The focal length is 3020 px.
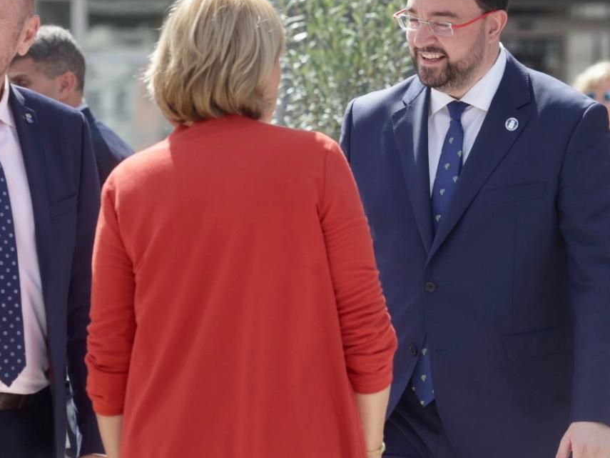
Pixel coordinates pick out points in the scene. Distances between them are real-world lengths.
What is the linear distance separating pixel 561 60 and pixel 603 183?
111 feet

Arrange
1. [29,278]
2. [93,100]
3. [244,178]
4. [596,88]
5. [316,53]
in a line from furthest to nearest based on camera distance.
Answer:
[93,100], [596,88], [316,53], [29,278], [244,178]

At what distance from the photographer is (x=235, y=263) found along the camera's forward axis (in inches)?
223

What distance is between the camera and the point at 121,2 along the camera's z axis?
119ft

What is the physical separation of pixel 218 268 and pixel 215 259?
0.7 inches

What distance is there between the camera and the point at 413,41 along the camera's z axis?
755 cm

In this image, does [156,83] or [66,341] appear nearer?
[156,83]

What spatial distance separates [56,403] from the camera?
7.03 meters

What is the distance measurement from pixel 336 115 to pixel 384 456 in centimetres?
416

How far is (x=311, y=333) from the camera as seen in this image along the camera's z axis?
5730 millimetres

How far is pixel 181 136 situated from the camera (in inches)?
231

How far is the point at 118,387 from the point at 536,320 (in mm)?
1638

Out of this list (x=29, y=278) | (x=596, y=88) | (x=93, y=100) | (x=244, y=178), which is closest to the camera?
(x=244, y=178)

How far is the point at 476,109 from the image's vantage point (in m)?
7.60

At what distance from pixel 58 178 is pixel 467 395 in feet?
3.64

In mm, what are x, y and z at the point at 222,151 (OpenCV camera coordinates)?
(-156, -146, 5727)

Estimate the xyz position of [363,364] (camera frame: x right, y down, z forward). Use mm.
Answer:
(114, 264, 5878)

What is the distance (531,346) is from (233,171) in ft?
5.85

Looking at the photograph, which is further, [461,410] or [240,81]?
[461,410]

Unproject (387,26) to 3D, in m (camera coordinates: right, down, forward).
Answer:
(0.32, -0.78, 11.69)

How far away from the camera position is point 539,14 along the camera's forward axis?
40655mm

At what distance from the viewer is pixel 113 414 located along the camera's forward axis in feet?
19.7

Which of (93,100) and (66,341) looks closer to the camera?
(66,341)
